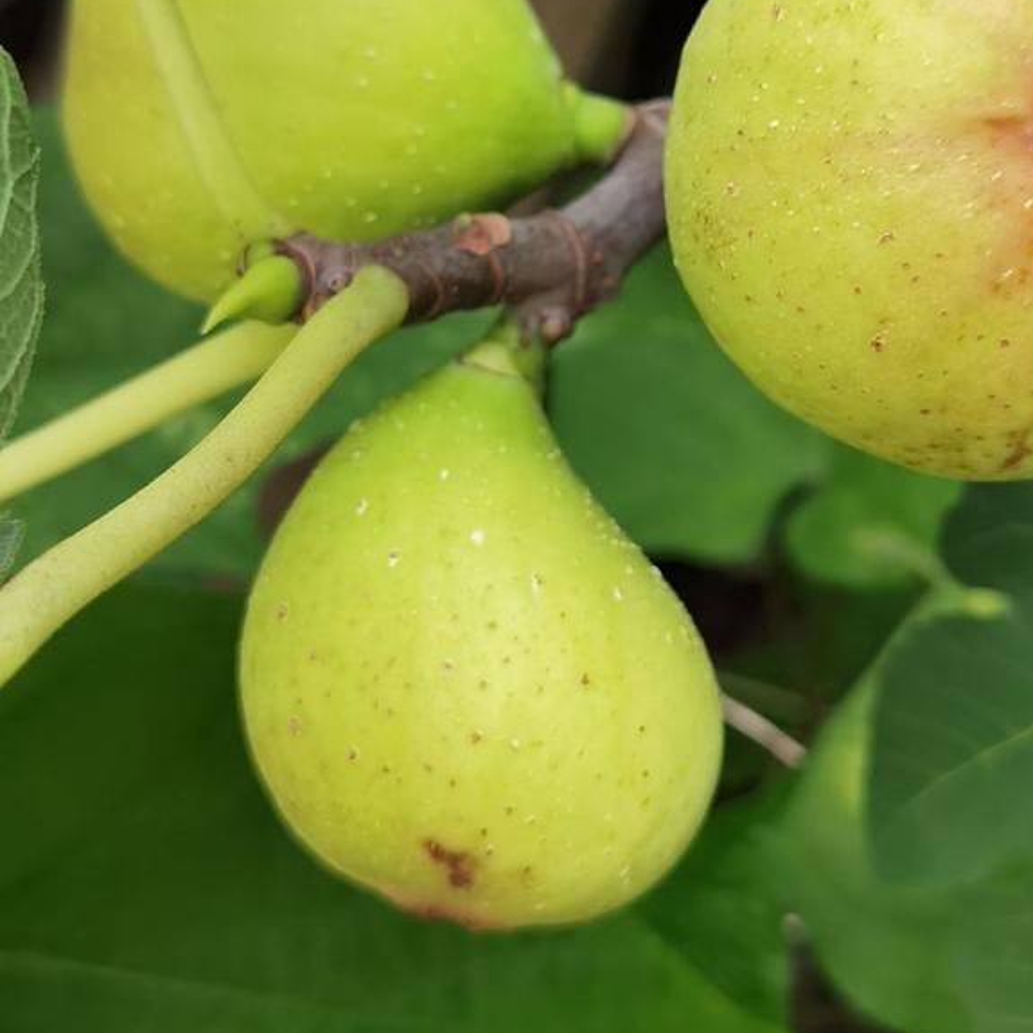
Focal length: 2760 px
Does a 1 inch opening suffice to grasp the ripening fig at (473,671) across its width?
No.
